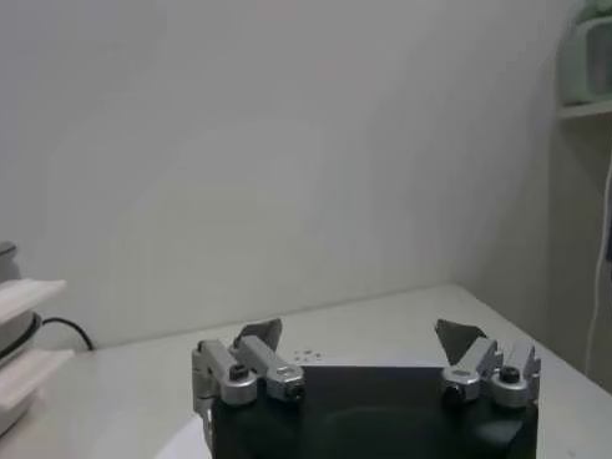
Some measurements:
Give the depth of the surface at [289, 240] relative to the camera. Answer in cm. Digits only. 69.9
Need to know the nearer one: the surface at [409, 356] or the surface at [492, 288]. surface at [409, 356]
Checking: how far is the surface at [526, 21] from my camera right now? Answer in cm. Digits only. 67.7
